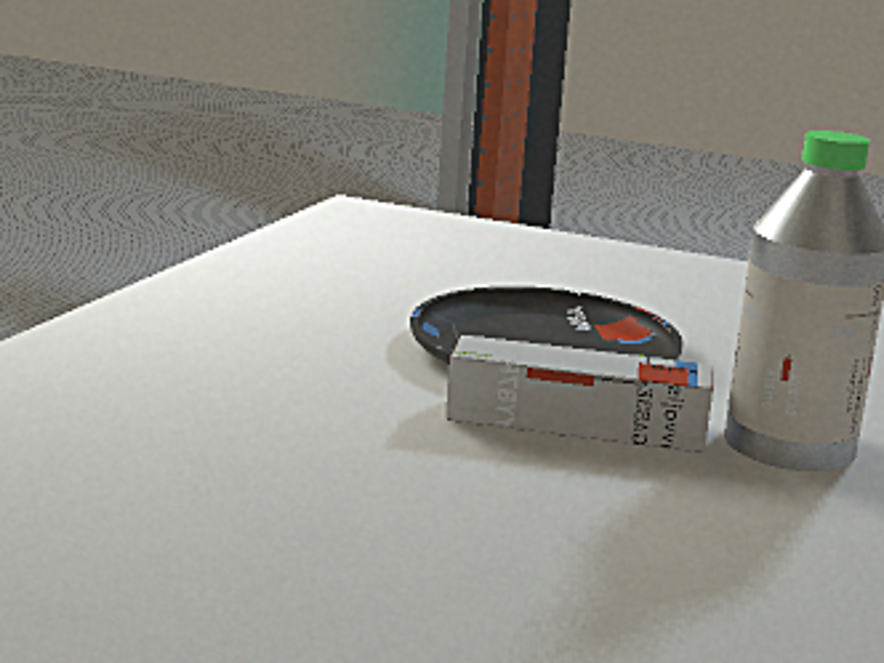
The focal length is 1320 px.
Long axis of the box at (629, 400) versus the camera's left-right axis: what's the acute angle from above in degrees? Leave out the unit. 10
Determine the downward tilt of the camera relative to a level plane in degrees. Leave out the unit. 19
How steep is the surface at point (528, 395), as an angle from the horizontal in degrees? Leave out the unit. 90
